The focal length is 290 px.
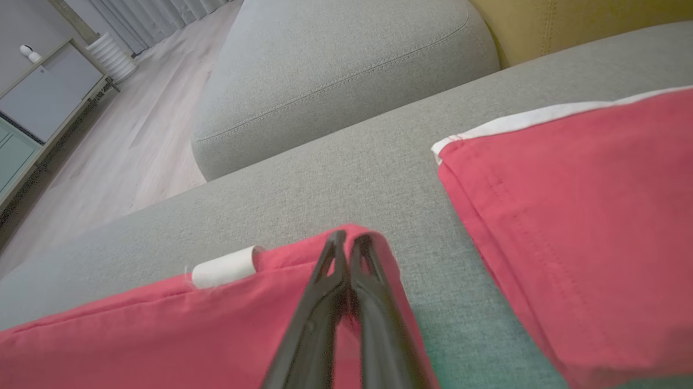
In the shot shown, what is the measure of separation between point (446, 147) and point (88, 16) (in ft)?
13.565

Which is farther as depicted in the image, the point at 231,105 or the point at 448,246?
the point at 231,105

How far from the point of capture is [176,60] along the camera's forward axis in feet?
7.985

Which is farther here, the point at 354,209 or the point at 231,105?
the point at 231,105

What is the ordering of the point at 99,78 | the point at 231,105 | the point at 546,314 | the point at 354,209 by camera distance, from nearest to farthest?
the point at 546,314, the point at 354,209, the point at 231,105, the point at 99,78

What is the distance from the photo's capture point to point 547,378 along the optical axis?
0.116m

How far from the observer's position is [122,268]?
0.284 m

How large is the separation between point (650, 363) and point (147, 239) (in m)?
0.382

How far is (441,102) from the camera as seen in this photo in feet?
0.936

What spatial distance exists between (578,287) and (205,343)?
150 millimetres

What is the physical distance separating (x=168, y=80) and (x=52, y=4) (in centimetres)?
146.3

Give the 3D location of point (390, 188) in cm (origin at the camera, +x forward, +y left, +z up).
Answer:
(21.6, -3.3, 0.4)

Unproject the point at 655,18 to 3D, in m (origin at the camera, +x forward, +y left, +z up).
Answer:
(0.335, -0.371, 0.213)

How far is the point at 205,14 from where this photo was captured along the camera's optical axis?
3.182m

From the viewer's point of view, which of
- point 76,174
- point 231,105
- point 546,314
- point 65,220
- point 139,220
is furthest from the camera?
point 76,174

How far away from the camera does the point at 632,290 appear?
0.299 ft

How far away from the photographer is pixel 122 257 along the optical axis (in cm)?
29.8

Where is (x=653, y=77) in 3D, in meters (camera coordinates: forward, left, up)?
(0.205, -0.224, 0.086)

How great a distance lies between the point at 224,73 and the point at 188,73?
178.6 cm

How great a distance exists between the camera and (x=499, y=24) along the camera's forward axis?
1.415 feet

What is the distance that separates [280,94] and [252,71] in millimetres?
110

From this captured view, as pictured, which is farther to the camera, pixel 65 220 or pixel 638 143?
pixel 65 220

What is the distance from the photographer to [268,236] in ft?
0.751
